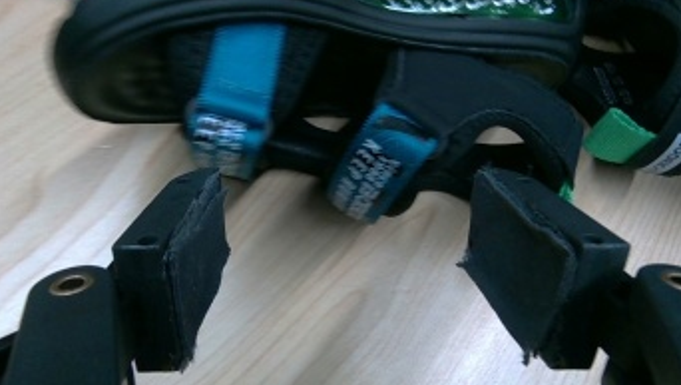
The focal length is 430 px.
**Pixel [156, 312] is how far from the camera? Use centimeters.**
About 7.3cm.

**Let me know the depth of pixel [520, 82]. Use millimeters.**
About 147mm.

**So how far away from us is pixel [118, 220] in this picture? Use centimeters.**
About 16.7cm.

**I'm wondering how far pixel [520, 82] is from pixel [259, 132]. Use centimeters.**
About 8.8cm.

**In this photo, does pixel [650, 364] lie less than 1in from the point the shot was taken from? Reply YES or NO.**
NO.

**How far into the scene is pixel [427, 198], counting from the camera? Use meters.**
About 0.190m.

